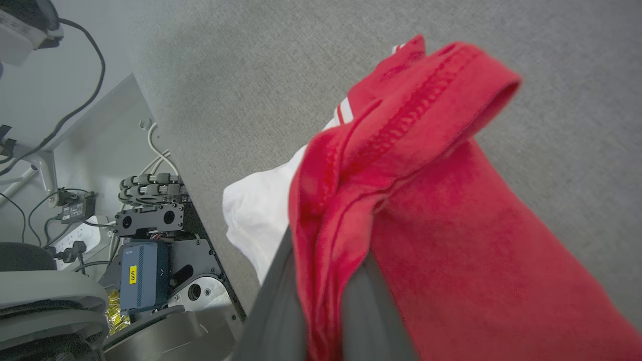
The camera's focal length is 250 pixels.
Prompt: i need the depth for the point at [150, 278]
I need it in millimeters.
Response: About 424 mm.

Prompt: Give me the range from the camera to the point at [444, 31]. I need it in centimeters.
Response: About 17.2 cm.

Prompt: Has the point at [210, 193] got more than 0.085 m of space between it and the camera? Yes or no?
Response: Yes.

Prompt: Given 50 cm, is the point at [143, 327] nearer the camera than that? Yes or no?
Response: Yes.

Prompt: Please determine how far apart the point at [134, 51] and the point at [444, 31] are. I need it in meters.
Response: About 0.337 m.

